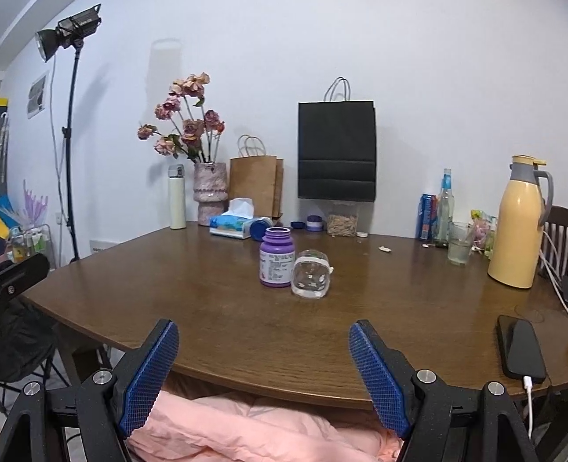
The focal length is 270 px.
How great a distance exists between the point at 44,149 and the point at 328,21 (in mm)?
1945

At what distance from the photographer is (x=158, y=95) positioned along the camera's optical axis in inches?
40.79

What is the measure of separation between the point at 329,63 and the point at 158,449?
1.122m

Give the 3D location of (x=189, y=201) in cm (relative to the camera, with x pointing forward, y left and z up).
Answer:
(108.8, 39.8, 12.7)

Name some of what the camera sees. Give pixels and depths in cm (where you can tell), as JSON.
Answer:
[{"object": "purple bottle", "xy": [277, 258], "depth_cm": 46.4}, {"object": "clear glass cup", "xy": [311, 274]}, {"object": "phone", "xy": [521, 353]}]

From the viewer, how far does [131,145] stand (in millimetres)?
1121

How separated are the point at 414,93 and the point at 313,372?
38.07 inches

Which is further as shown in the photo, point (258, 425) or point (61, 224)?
point (61, 224)

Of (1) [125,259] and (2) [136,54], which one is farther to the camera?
(2) [136,54]

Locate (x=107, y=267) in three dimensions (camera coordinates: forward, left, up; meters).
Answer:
(0.521, 0.406, -0.080)

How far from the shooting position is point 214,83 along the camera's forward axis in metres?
0.972

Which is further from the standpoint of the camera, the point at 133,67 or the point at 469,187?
the point at 133,67

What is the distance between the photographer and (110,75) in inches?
42.16

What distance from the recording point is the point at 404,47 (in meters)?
0.772

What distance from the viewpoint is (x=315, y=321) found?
1.201 ft

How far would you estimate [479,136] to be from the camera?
0.777 metres

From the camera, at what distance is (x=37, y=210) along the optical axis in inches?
55.89

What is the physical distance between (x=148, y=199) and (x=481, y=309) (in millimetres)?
1298
